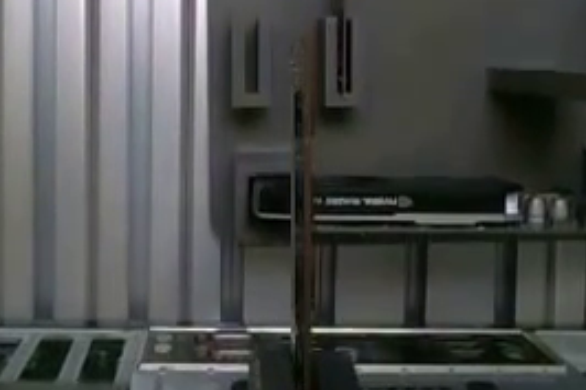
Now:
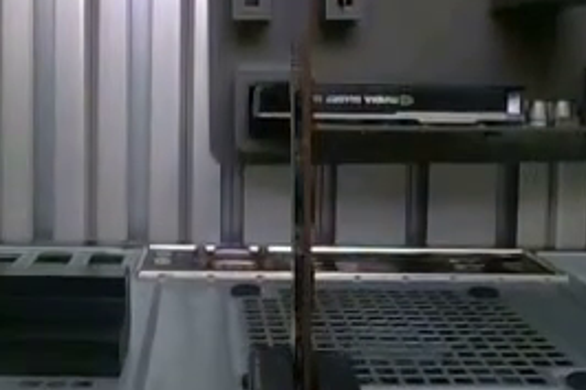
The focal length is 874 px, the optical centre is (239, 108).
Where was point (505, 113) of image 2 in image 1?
[503, 214]
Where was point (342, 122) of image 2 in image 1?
[342, 224]
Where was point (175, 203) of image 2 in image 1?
[175, 280]
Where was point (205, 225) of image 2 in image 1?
[205, 302]
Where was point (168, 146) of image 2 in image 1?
[168, 226]
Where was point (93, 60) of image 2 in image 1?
[93, 141]
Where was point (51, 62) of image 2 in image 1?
[52, 143]
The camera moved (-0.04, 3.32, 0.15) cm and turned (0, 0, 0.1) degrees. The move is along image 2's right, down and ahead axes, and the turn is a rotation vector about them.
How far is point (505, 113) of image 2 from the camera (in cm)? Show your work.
In image 1: (503, 214)
Lens distortion: small
Without the rotation = (503, 214) rotated by (0, 0, -0.1) degrees = (503, 214)
Disparity in y = 214 − 113 = 101 px
Pixels from centre = 214 − 108 = 106 px
Depth = (focal length × move down − pixels from centre × move ahead) / disparity = (874 × 3.32 − 106 × 0.15) / 101 = (2901.68 − 15.9) / 101 = 2885.78 / 101 = 28.6 cm
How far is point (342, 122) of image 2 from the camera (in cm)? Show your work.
In image 1: (342, 224)
Lens distortion: small
Without the rotation = (342, 224) rotated by (0, 0, -0.1) degrees = (342, 224)
Disparity in y = 224 − 122 = 102 px
Pixels from centre = 224 − 108 = 116 px
Depth = (focal length × move down − pixels from centre × move ahead) / disparity = (874 × 3.32 − 116 × 0.15) / 102 = (2901.68 − 17.4) / 102 = 2884.28 / 102 = 28.3 cm
